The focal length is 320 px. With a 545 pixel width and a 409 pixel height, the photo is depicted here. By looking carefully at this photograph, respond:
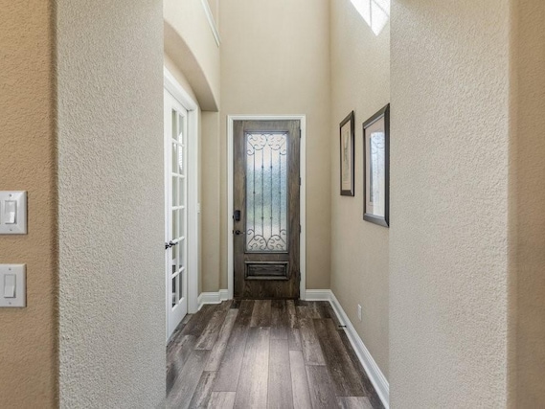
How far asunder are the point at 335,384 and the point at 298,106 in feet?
9.83

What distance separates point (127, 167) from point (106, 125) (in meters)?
0.19

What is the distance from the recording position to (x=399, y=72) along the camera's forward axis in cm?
134

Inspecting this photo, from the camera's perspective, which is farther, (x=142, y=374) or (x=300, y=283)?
(x=300, y=283)

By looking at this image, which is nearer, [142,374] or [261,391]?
[142,374]

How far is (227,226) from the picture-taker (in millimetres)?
3934

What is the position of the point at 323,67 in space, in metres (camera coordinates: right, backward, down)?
(0.62, -3.93, -1.67)

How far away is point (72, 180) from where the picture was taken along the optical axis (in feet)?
2.98

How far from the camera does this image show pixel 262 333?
9.74ft

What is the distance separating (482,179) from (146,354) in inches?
56.0

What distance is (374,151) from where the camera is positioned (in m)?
2.25

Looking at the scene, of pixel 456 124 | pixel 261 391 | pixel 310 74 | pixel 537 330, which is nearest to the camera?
pixel 537 330

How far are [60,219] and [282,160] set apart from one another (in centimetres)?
323

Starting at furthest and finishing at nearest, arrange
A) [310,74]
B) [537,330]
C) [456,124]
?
[310,74] → [456,124] → [537,330]

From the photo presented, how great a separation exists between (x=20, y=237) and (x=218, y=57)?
3.52 m

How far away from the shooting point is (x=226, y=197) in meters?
3.93

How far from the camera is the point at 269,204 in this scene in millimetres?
3973

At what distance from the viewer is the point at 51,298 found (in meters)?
0.85

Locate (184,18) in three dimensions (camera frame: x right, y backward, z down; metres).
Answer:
(-0.67, -2.44, -1.41)

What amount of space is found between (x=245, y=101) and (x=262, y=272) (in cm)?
212

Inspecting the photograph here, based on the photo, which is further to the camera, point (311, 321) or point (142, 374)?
point (311, 321)

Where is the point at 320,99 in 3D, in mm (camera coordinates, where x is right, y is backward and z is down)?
(587, -3937, -1292)

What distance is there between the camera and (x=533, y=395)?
772mm
